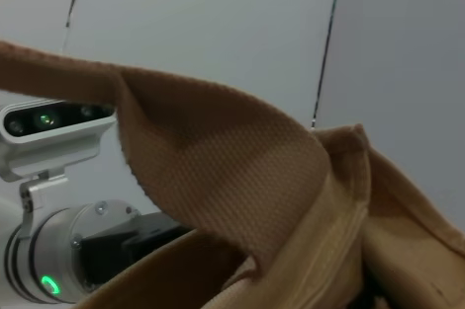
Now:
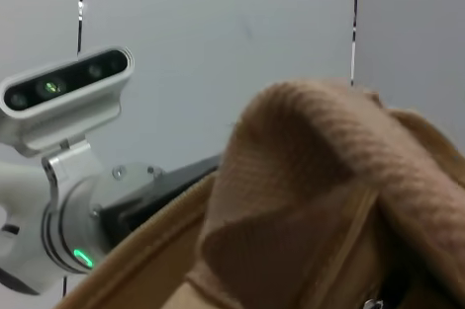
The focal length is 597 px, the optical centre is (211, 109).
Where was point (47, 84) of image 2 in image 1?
[43, 116]
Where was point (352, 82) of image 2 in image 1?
hidden
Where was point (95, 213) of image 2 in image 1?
[75, 242]
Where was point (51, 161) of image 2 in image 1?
[31, 188]
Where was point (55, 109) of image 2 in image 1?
[46, 140]
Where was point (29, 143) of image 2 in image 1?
[13, 168]
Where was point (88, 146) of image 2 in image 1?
[66, 179]
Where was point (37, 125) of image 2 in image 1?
[25, 152]
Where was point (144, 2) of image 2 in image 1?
[120, 58]
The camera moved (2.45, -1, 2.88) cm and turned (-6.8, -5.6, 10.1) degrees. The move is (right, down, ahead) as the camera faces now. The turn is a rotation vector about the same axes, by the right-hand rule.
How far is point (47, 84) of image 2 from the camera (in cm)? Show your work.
Same point in image 1: (43, 116)
Lens distortion: small
Without the rotation = (43, 116) rotated by (6.8, 5.6, -10.1) degrees = (101, 70)
Disparity in x = 101 − 47 = 54 px
Pixels from centre = 101 − 211 = -110 px
Depth = (focal length × move right − pixels from centre × move ahead) / disparity = (597 × 2.45 − (-110) × 2.88) / 54 = (1462.65 − (-316.8)) / 54 = 1779.45 / 54 = 33.0 cm
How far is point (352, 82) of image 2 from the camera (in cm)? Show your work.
Same point in image 1: hidden, so can't triangulate
Estimated depth ≈ 92.0 cm
